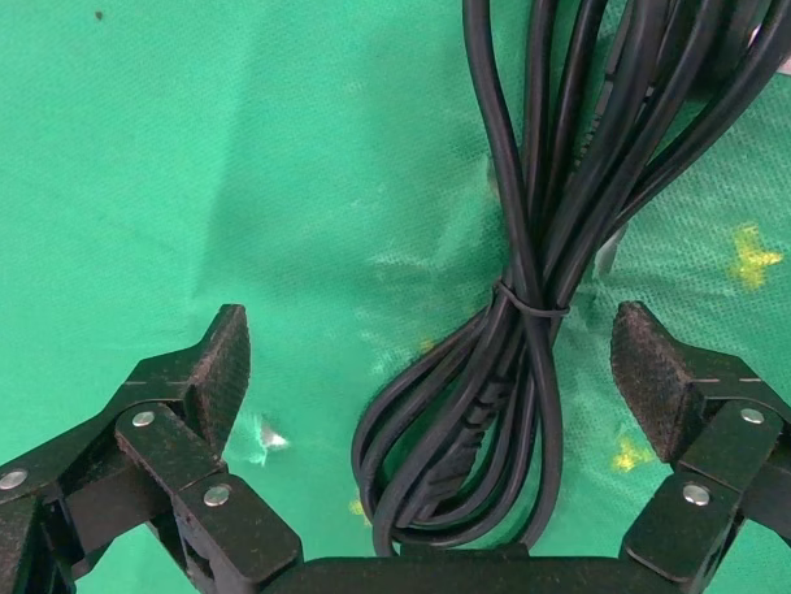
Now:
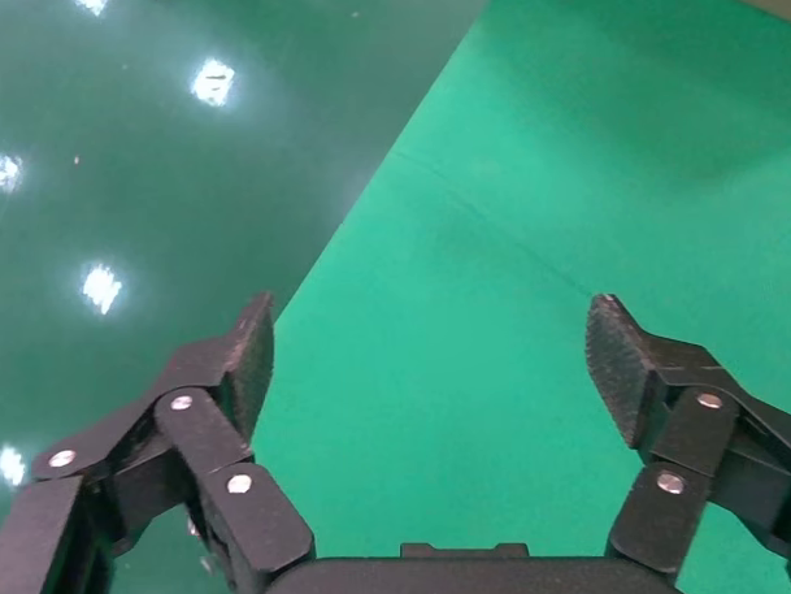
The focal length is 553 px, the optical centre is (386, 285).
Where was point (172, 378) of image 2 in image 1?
on the gripper
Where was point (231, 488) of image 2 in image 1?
on the gripper
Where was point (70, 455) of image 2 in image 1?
on the gripper
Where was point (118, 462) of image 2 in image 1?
on the gripper
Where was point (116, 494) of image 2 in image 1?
on the gripper
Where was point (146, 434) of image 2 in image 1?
on the gripper
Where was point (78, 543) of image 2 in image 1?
on the gripper
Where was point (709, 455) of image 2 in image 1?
on the gripper
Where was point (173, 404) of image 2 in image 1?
on the gripper
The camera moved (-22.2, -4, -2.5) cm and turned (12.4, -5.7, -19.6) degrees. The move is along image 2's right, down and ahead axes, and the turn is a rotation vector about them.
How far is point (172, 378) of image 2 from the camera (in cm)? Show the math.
In image 1: it moves with the camera, so can't triangulate
Depth ≈ 11.8 cm
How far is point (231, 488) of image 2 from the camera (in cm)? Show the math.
In image 1: it moves with the camera, so can't triangulate
Depth ≈ 8.6 cm
